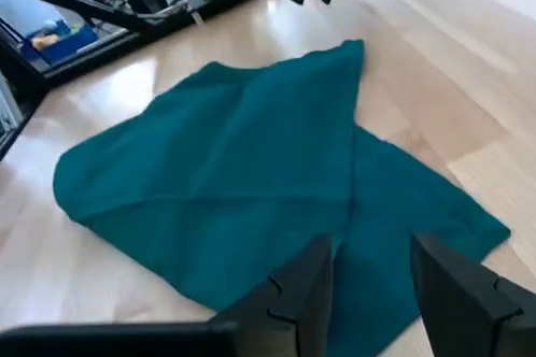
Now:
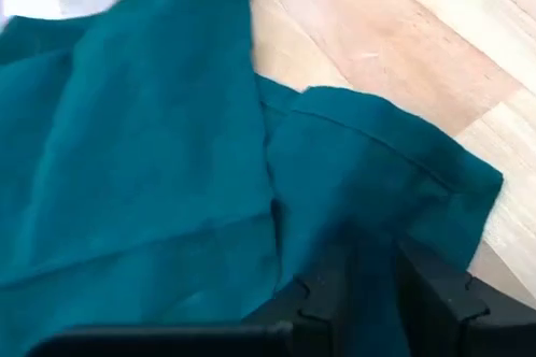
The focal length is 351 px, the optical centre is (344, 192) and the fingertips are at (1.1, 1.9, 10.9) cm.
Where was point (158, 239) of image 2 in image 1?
[277, 197]
